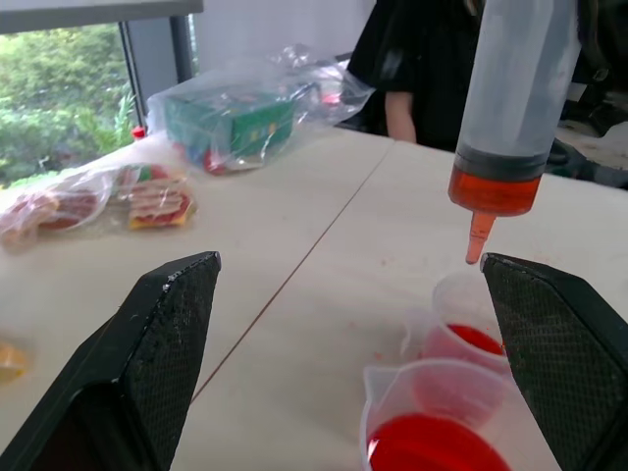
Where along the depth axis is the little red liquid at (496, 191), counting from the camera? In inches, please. About 6.3in.
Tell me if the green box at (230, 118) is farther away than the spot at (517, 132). Yes.
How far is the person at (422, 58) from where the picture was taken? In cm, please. About 87.9cm.
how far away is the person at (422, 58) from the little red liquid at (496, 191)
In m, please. About 0.840m.
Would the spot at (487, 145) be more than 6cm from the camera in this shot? Yes.
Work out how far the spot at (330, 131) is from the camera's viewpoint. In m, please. About 0.698m.
